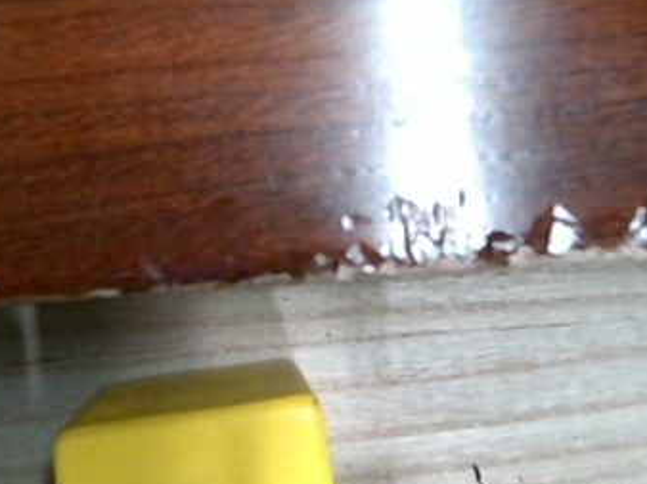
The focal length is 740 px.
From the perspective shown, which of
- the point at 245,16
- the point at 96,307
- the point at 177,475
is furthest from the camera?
the point at 96,307

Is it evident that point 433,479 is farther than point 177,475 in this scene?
Yes

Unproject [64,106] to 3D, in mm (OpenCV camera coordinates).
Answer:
(-33, -18, 95)

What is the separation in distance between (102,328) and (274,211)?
10.1 centimetres

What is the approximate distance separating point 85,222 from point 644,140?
0.078 metres

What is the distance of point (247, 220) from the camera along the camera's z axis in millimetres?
98

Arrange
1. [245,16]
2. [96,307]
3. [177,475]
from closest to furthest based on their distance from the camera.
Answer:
[245,16], [177,475], [96,307]

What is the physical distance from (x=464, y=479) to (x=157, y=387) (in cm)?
8.4

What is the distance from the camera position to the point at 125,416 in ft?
0.464

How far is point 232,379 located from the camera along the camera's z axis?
0.553 feet

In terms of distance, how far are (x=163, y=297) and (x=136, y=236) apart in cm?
9.2

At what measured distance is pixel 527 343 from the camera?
7.75 inches

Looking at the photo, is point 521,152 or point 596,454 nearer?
point 521,152

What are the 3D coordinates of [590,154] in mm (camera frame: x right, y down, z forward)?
(37, -12, 104)

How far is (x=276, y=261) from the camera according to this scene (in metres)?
0.098

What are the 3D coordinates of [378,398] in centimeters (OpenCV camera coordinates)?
(1.4, 4.1, 19.2)

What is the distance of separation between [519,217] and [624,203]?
0.052ft

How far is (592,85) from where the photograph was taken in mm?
105

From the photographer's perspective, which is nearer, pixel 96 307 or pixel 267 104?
pixel 267 104

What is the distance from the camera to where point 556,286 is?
19.8 centimetres

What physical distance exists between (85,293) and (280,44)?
4.1 centimetres

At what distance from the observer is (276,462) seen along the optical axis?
0.139m

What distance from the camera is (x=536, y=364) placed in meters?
0.197
